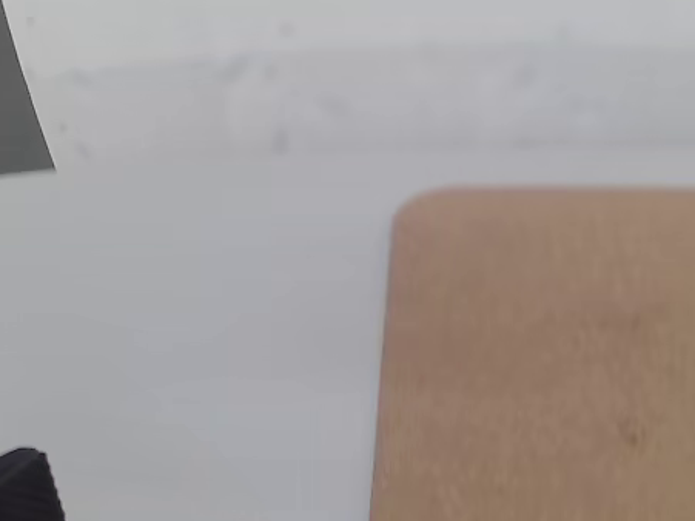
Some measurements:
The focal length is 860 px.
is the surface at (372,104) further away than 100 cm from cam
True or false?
false
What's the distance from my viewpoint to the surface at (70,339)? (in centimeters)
around 46.8 cm
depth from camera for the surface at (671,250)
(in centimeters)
around 46.6 cm
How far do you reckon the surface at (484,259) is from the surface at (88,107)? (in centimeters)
around 54.2 cm
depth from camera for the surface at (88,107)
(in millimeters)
around 851 mm
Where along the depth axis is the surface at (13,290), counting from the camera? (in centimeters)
around 50.6 cm
